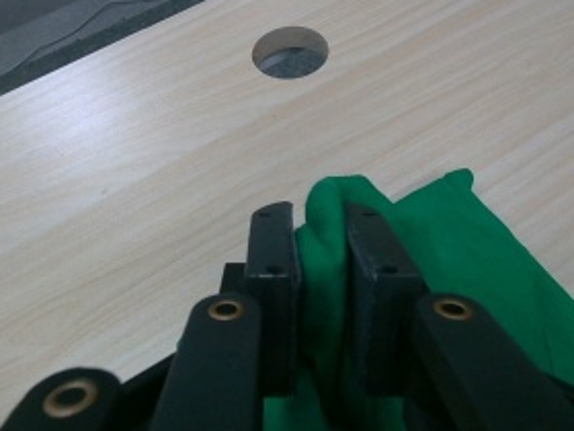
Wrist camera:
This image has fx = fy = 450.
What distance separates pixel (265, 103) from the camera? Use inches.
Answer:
The camera is 10.6 in from pixel (265, 103).
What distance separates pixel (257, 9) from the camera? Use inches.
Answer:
The camera is 12.4 in from pixel (257, 9).
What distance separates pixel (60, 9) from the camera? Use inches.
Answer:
The camera is 57.9 in from pixel (60, 9).
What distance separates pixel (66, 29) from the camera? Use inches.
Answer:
The camera is 55.5 in from pixel (66, 29).
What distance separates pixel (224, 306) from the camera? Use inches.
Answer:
The camera is 2.8 in from pixel (224, 306).
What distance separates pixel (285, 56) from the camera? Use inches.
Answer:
The camera is 12.0 in from pixel (285, 56).
